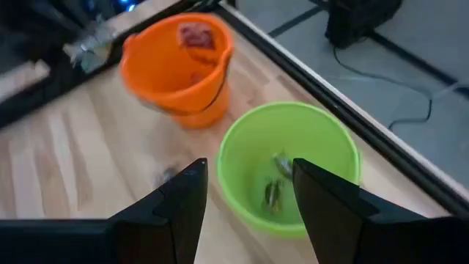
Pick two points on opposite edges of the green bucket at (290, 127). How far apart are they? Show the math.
True size ≈ 14.9 cm
Edges: (235, 211), (334, 117)
Apparent size = √((334 − 235)² + (211 − 117)²) = 137 px
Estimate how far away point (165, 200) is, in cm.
6.6
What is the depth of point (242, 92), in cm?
45.3
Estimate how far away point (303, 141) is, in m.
0.327
